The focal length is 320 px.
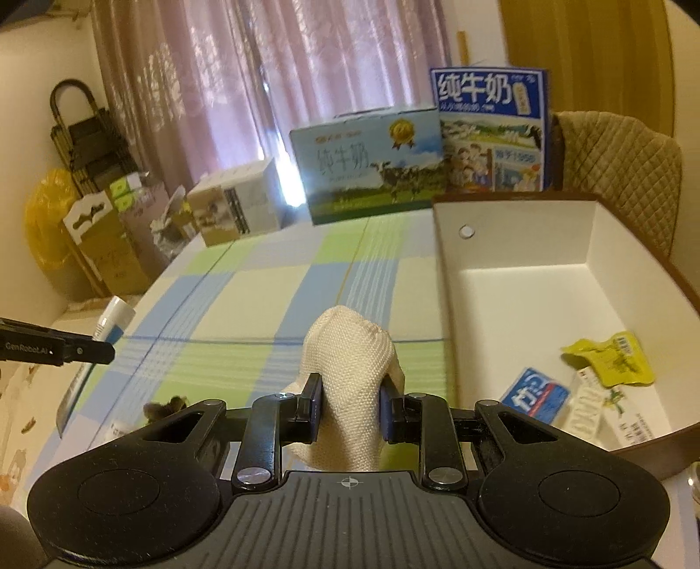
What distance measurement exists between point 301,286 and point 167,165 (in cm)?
163.6

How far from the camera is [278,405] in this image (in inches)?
3.54

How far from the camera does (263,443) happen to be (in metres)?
0.07

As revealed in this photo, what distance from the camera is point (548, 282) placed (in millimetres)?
387

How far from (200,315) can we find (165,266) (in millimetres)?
966

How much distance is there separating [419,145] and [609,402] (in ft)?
1.65

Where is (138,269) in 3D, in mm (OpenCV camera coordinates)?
(-840, -135, 1109)

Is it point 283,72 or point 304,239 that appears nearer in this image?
point 304,239

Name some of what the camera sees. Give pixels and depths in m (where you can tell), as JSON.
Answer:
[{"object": "yellow packet", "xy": [610, 358], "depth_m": 0.246}, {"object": "brown box", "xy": [525, 280], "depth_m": 0.400}, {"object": "white packet", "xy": [586, 415], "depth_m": 0.196}, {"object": "quilted chair", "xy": [621, 153]}, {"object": "blue packet", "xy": [536, 394], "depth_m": 0.237}, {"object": "cream knitted sock", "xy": [350, 372], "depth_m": 0.123}]

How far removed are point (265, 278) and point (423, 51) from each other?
4.020 feet

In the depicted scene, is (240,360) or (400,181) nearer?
(240,360)

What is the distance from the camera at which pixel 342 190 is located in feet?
1.96

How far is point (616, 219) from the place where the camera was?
0.29 meters

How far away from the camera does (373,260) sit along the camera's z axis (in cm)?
50.8

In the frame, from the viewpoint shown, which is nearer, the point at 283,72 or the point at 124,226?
the point at 124,226

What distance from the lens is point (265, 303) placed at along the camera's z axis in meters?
0.47

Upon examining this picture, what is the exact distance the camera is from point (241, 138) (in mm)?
1447

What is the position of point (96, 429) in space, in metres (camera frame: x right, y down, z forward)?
(-0.345, 0.172, 0.324)
